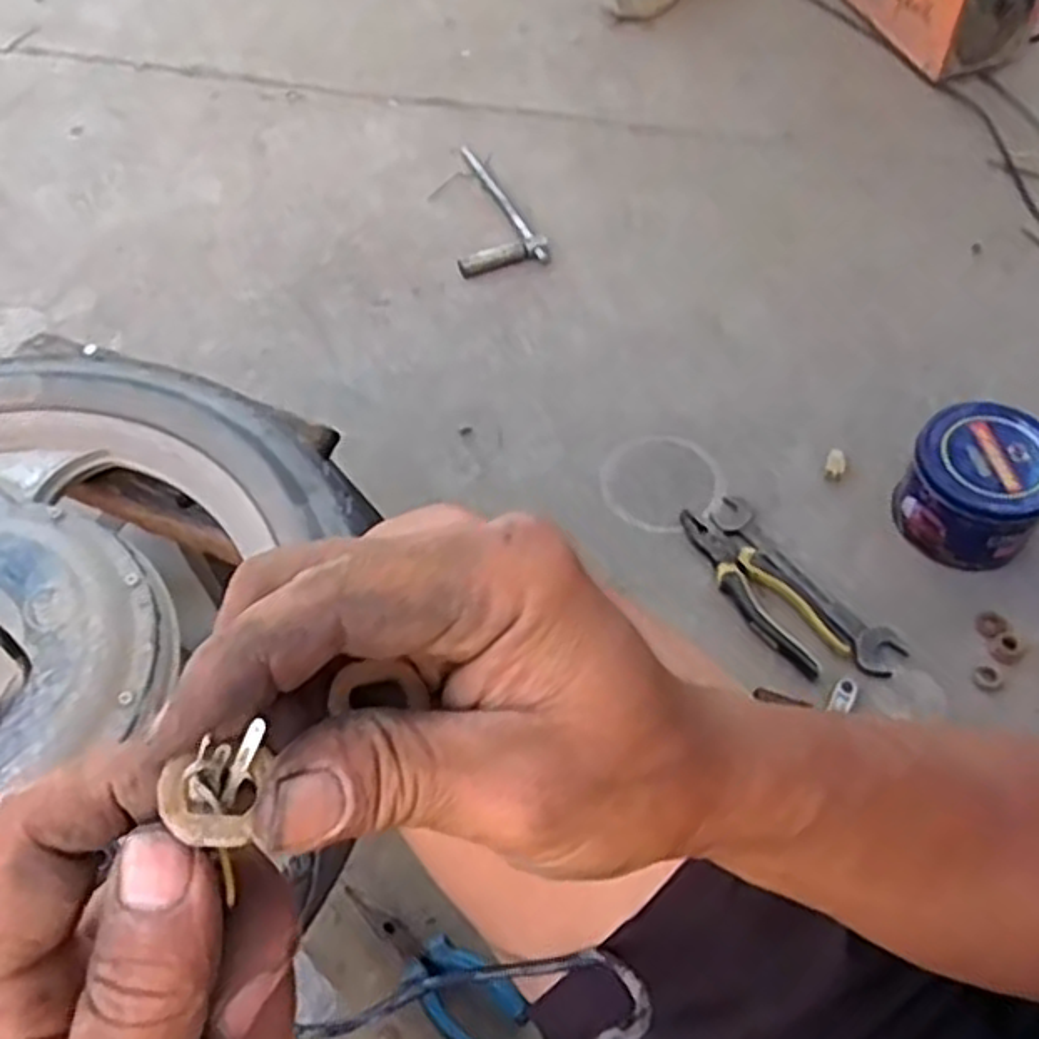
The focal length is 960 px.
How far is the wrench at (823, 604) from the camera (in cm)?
89.0
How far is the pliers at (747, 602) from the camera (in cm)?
88.9
